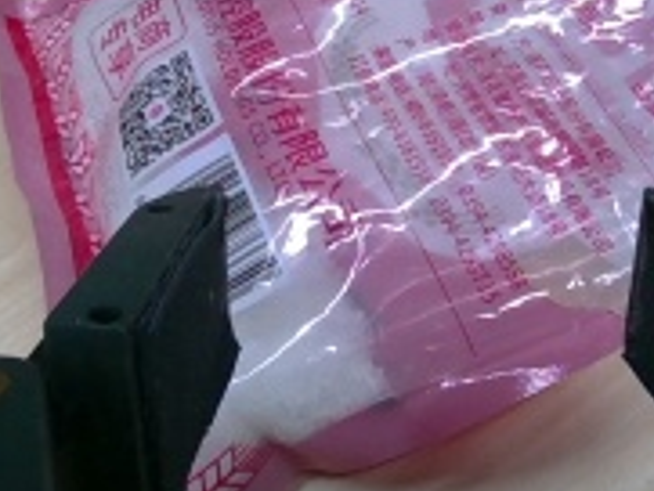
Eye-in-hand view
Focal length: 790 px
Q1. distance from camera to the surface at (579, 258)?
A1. about 13.4 cm

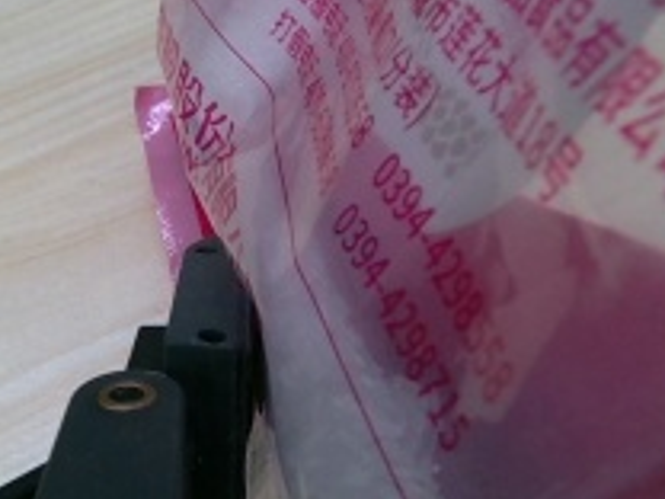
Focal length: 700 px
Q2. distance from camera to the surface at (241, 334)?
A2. about 9.0 cm

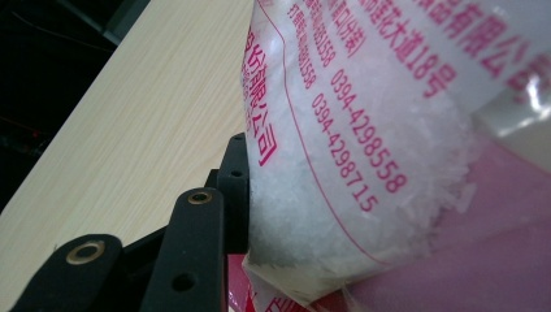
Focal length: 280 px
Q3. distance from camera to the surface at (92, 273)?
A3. about 5.4 cm

